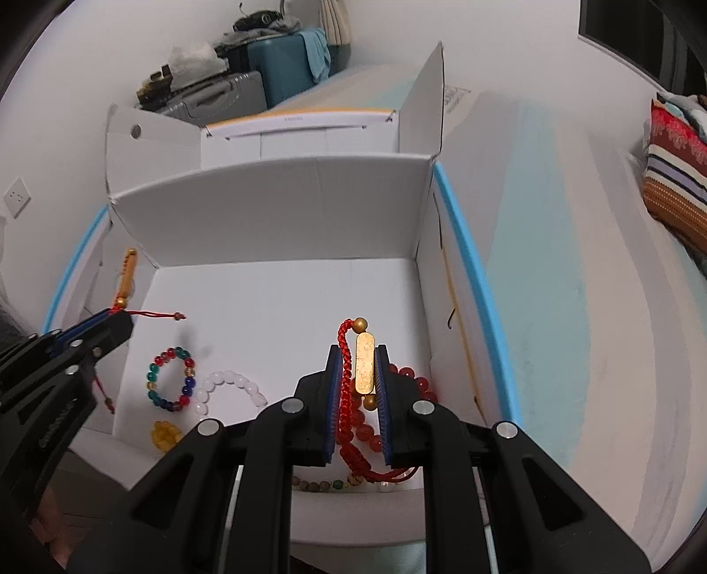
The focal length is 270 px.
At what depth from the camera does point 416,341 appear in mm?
232

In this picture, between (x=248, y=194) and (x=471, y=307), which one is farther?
(x=248, y=194)

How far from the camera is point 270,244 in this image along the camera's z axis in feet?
0.864

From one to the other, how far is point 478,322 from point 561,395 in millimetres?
172

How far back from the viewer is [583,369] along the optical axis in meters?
0.201

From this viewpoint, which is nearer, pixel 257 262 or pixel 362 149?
pixel 257 262

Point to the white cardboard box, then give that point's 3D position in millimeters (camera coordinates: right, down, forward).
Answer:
[274, 211], at (-78, -68, 230)

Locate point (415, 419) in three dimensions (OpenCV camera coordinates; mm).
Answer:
(15, 38, 71)

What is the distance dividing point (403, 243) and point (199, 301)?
0.224 metres

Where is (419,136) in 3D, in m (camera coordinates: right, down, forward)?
(0.059, -0.155, 0.244)

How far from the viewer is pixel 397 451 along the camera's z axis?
0.061m

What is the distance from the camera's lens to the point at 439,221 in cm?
18.7

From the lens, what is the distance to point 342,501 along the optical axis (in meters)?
0.158

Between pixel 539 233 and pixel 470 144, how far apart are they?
0.301 m

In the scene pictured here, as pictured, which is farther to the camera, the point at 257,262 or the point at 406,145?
the point at 406,145

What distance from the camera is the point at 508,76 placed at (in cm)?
70.4

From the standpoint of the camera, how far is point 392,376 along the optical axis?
0.093 meters

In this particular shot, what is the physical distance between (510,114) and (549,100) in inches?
11.97
